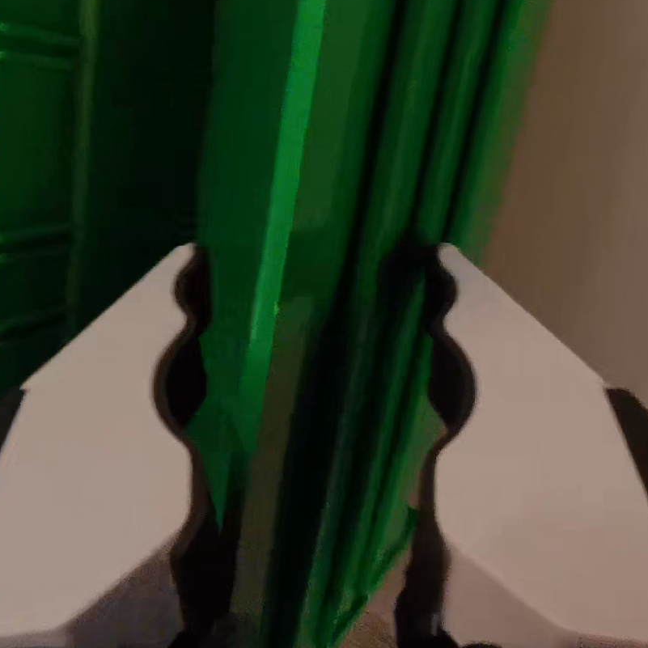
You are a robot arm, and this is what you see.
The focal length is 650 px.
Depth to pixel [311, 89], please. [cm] roughly 9.6 cm
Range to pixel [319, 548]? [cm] roughly 15.4 cm
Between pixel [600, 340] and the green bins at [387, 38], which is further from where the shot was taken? pixel [600, 340]
